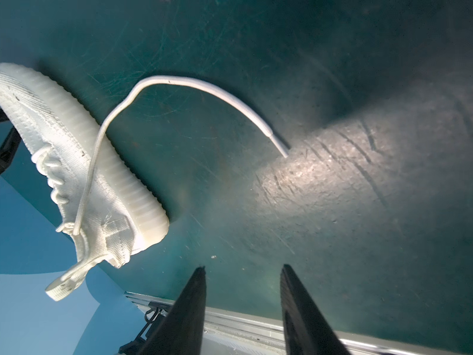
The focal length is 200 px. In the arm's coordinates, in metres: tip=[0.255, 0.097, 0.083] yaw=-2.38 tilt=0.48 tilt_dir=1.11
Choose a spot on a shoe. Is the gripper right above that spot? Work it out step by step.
Shoe: at (124, 218)
Where the gripper would land: (282, 179)
Offset right in the picture ≈ -0.157 m
Offset up in the picture ≈ -0.080 m
Picture right, in the arm's axes = (cos(yaw), sin(yaw)) = (cos(-2.38), sin(-2.38)) = (-0.724, -0.690)
Picture up, in the arm's axes = (-sin(yaw), cos(yaw)) = (0.690, -0.724)
Move = offset right * picture right + offset up * picture up = -0.157 * (-0.724, -0.690) + (-0.080) * (0.690, -0.724) = (0.058, 0.166) m
Target = tip + move = (0.255, 0.097) + (0.058, 0.166) = (0.313, 0.263) m
Distance to move = sqrt(0.058^2 + 0.166^2) = 0.176 m
Lined up (within 0.02 m)? 0.176 >= 0.02, so no
